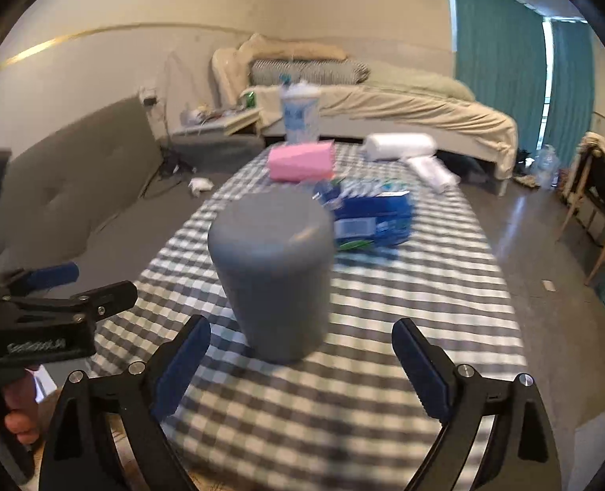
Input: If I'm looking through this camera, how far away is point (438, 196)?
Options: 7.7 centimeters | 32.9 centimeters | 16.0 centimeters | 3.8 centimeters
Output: 32.9 centimeters
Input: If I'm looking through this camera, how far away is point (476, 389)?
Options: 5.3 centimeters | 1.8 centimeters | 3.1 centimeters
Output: 5.3 centimeters
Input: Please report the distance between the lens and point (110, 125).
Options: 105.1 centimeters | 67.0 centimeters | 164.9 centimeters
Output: 67.0 centimeters
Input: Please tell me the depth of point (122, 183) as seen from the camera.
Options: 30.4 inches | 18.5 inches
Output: 30.4 inches
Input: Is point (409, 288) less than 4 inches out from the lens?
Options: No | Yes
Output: No
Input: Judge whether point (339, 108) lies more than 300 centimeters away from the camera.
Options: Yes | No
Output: No
